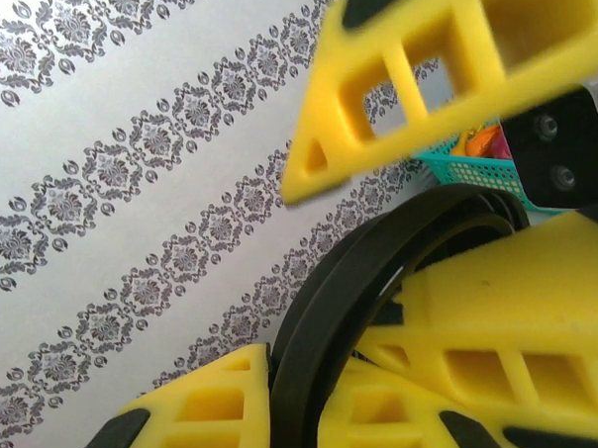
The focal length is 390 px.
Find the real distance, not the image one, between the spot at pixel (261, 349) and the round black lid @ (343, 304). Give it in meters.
0.034 m
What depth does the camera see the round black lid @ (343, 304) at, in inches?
2.5 in
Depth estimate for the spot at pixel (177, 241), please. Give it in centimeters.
47.6 cm
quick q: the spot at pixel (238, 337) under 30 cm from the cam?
no
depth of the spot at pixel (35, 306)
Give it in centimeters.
39.7 cm
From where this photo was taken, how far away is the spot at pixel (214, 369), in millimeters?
79 mm
